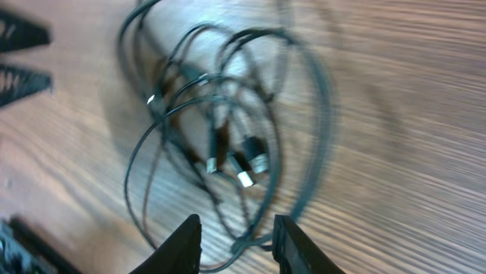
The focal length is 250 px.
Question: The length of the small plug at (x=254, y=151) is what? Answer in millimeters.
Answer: 31

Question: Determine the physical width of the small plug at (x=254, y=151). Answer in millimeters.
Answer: 17

